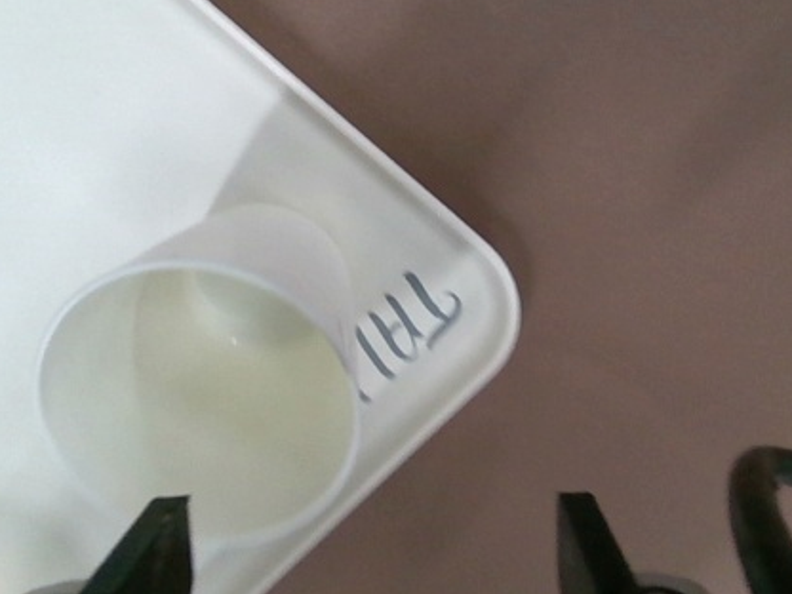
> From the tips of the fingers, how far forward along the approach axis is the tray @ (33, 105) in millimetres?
79 millimeters.
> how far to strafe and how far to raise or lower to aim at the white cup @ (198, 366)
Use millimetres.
Left by 60 millimeters / up by 13 millimeters.
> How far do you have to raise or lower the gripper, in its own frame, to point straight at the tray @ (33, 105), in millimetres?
Up by 96 millimeters.
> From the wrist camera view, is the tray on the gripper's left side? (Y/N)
Y.
